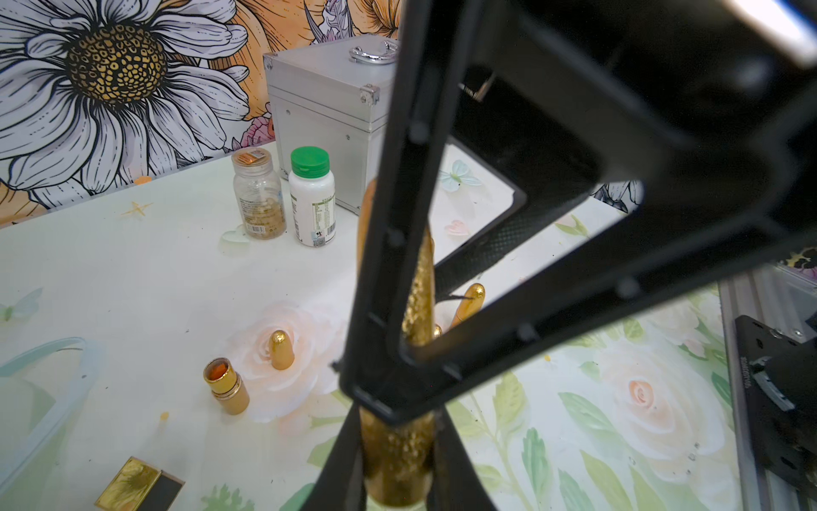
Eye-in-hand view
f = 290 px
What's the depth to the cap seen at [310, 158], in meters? 0.306 m
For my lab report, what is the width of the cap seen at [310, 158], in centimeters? 3.8 cm
